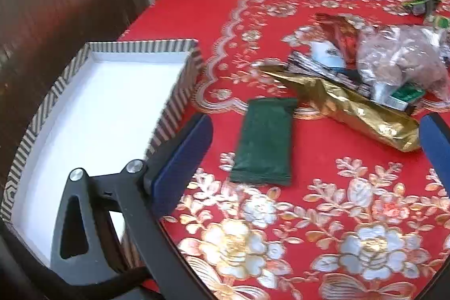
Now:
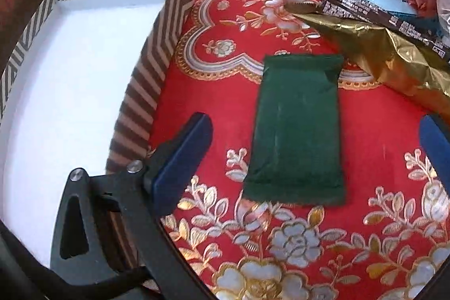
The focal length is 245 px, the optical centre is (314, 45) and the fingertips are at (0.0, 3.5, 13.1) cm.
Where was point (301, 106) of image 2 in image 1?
[267, 127]
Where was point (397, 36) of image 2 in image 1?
[329, 82]
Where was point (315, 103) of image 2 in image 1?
[276, 126]
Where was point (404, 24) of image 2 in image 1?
[339, 75]
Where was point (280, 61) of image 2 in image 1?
[257, 102]
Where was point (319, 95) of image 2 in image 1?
[278, 121]
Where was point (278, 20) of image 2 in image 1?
[260, 77]
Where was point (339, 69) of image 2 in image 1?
[295, 106]
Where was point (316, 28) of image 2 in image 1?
[282, 81]
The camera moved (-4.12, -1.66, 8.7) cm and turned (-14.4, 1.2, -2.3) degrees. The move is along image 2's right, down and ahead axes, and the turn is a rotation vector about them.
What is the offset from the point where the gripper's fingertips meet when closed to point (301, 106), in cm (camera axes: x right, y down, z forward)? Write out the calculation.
Match in image 1: (267, 127)
Lens distortion: too large to triangulate
Depth: about 13.4 cm
Right of the camera = (x - centre x) * depth / focal length = (301 - 314) * 13.4 / 245 = -0.7 cm
Down from the camera = (y - centre y) * depth / focal length = (106 - 45) * 13.4 / 245 = 3.3 cm
From the fingertips = (right, down, depth) - fingertips = (-0.7, 3.3, 13.4) - (0.0, 3.5, 13.1) = (-0.7, -0.2, 0.3) cm
Would the fingertips close on that exact spot? yes
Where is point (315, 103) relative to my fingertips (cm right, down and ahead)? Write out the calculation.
Match in image 1: (276, 126)
Lens distortion: small
Without the rotation = (276, 126) rotated by (14.4, -1.2, 2.3) degrees = (271, 60)
Shift in x = 271 - 315 = -44 px
Pixels from centre = 271 - 314 = -43 px
Depth = (focal length * move right - pixels from centre * move ahead) / shift = (245 * (-4.12) - (-43) * 8.7) / (-44) = (-1009.4 - (-374.1)) / (-44) = -635.3 / (-44) = 14.4 cm
Right of the camera = (x - centre x) * depth / focal length = (315 - 314) * 14.4 / 245 = 0.1 cm
Down from the camera = (y - centre y) * depth / focal length = (103 - 45) * 14.4 / 245 = 3.4 cm
From the fingertips = (right, down, depth) - fingertips = (0.1, 3.4, 14.4) - (0.0, 3.5, 13.1) = (0.1, -0.1, 1.3) cm
Would the fingertips close on that exact spot? maybe
